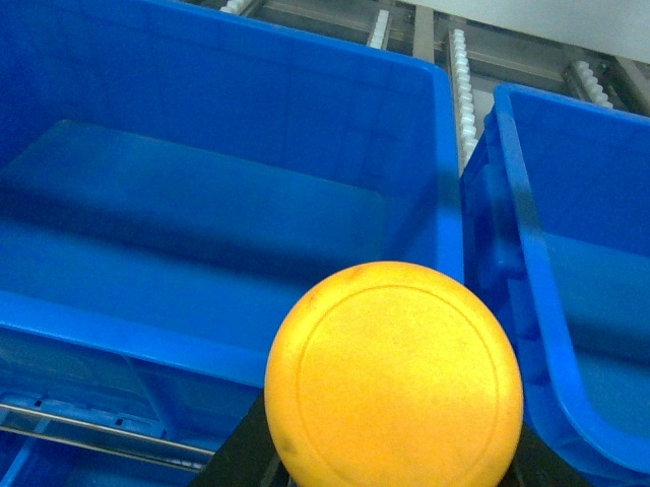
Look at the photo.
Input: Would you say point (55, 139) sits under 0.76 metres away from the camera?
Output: yes
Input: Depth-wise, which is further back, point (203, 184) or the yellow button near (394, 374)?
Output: point (203, 184)
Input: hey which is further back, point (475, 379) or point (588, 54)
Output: point (588, 54)
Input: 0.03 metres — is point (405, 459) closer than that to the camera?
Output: no
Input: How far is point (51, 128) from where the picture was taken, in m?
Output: 0.455 metres
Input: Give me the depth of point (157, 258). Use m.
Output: 0.381 metres
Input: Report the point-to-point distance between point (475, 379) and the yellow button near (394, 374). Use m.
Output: 0.013 metres
